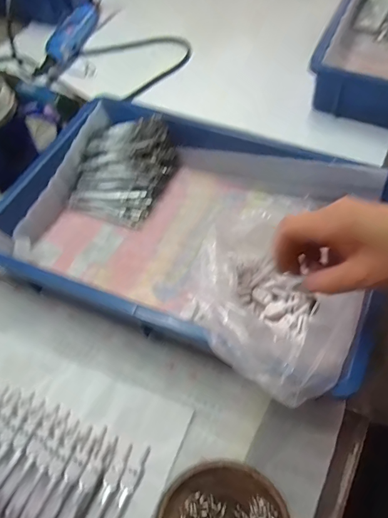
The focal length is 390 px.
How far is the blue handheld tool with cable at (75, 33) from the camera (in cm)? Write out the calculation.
Edge pixels: (94, 4), (53, 60)
Real size ≈ 12.4 cm
Size in pixels = √((94 - 53)² + (60 - 4)²) = 69 px
Distance from the camera = focal length · real size / size in pixels = 390 · 12.4 / 69 = 70.1 cm
